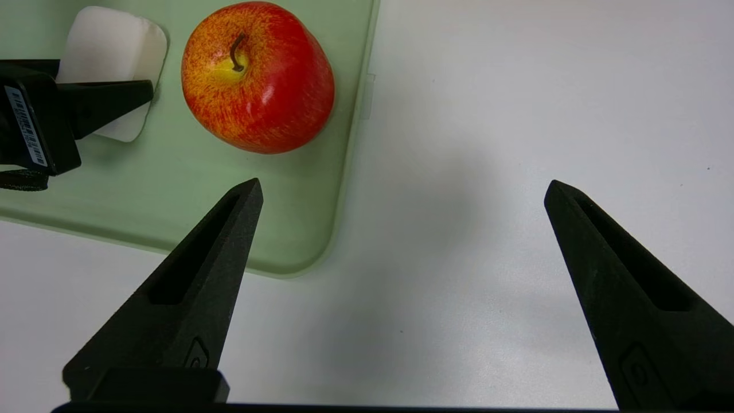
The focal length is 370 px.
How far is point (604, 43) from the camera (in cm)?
22.2
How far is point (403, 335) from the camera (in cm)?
22.6
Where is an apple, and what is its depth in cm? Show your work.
Location: (258, 77)
Opposite edges: (196, 118), (317, 41)
Span in pixels = sqrt((317 - 196)**2 + (118 - 41)**2) = 143 px
Actual span ~ 7.5 cm
Distance = focal length * actual span / span in pixels = 370 * 7.5 / 143 = 19.4 cm
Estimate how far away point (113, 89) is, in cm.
22.9
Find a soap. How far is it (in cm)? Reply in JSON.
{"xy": [111, 42], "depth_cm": 25.1}
